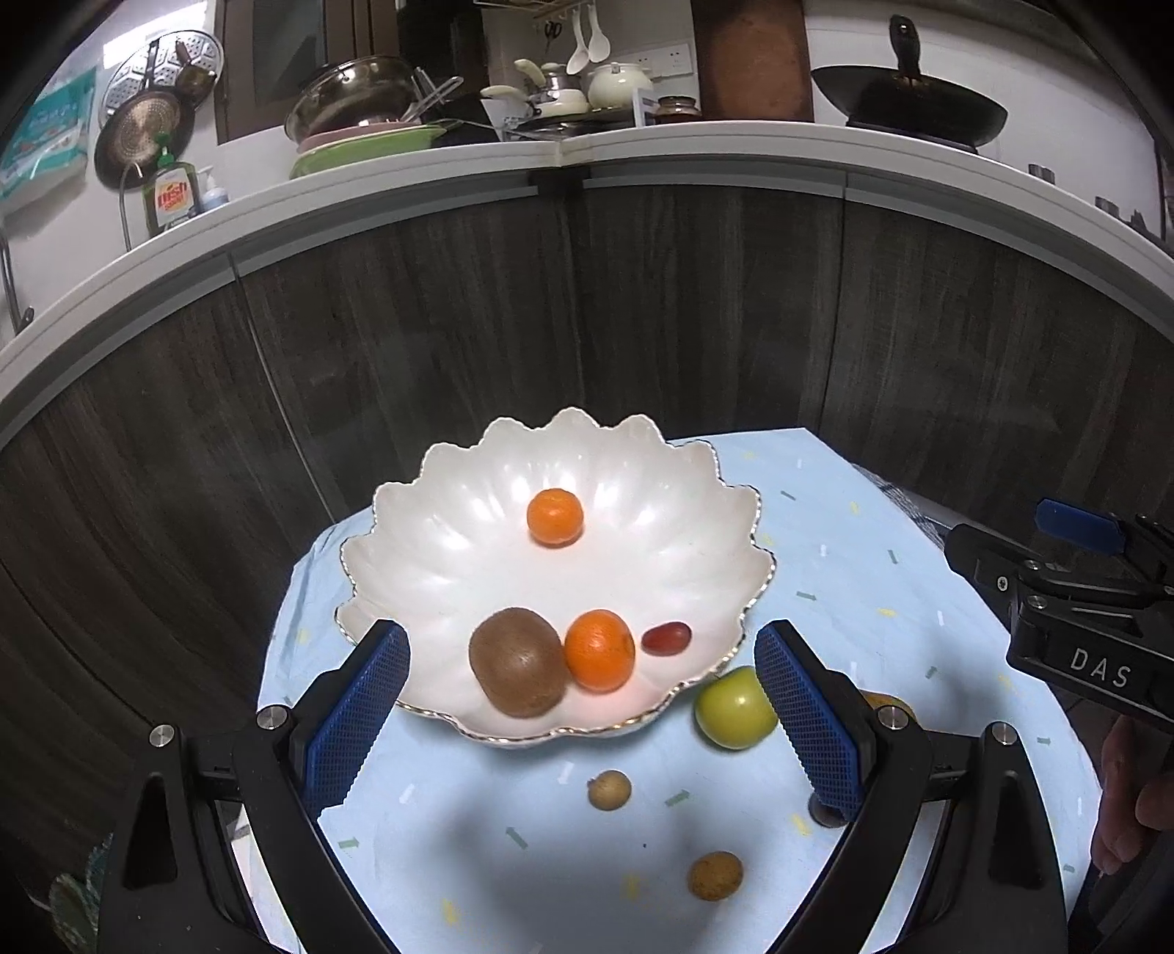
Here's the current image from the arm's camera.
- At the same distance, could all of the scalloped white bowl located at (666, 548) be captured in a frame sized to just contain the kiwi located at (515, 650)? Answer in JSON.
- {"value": "no"}
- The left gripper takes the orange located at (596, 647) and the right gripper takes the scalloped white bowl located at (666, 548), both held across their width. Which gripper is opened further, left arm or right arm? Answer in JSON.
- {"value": "right arm"}
